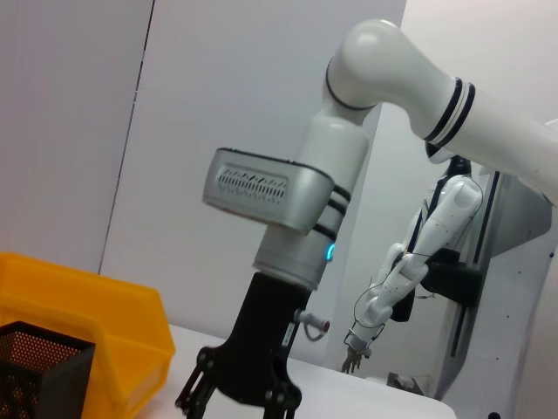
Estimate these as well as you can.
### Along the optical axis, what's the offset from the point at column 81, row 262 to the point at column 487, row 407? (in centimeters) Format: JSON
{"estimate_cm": 132.7}

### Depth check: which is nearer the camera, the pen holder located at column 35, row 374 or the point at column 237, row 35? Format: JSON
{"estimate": "pen holder located at column 35, row 374"}

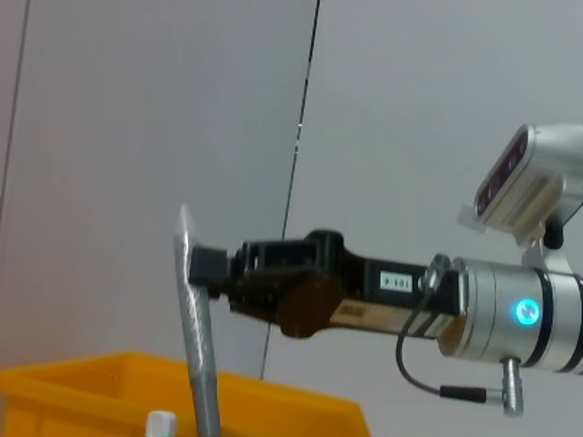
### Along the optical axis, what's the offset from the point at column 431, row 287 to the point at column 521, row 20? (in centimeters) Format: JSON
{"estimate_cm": 37.1}

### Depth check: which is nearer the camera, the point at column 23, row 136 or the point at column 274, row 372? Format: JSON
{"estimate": "point at column 23, row 136"}

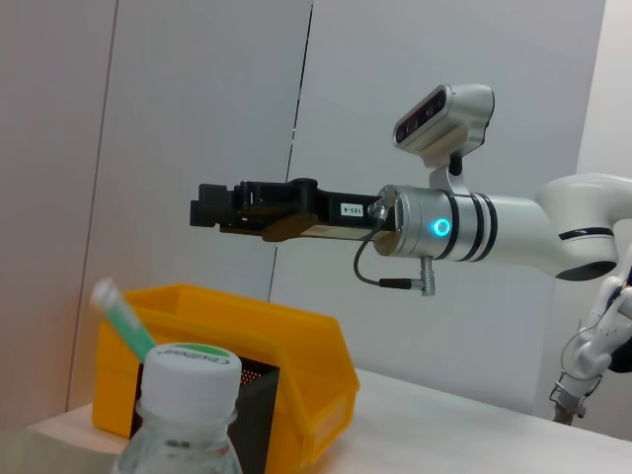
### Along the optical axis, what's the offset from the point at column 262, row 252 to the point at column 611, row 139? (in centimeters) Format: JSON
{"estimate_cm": 139.1}

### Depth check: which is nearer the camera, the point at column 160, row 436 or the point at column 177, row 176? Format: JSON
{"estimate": "point at column 160, row 436"}

